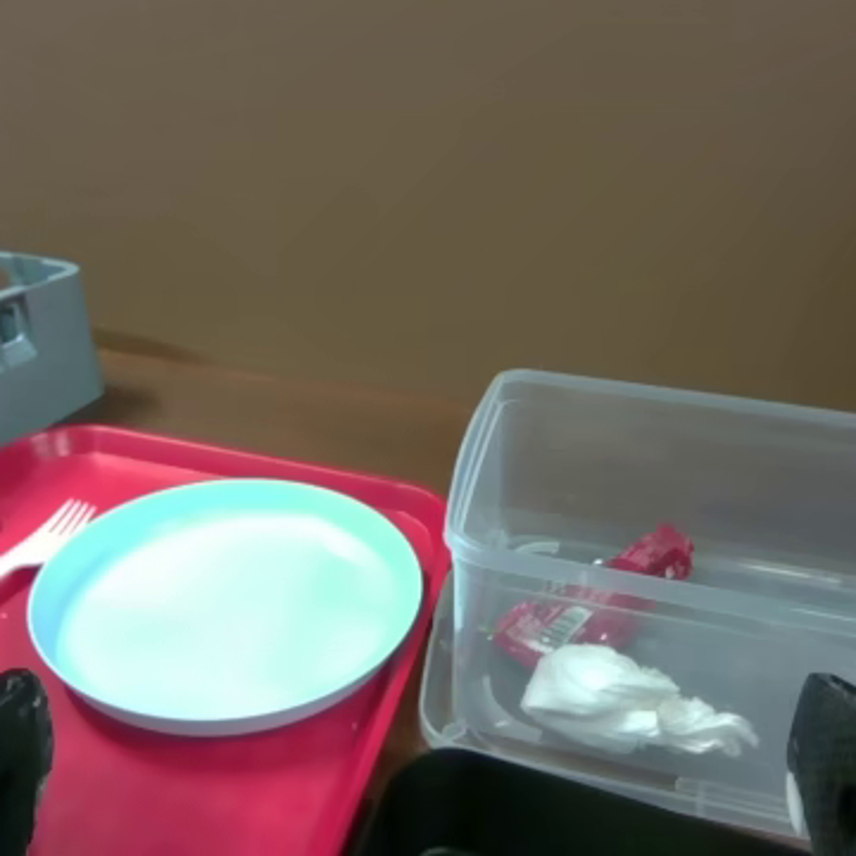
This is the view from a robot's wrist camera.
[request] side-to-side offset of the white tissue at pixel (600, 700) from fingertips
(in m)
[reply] Approximately 0.068 m to the right.
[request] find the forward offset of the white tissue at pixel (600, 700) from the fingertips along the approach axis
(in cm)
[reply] 15.3 cm or so.
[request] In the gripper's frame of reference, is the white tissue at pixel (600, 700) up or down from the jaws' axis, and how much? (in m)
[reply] You'd move 0.147 m down.
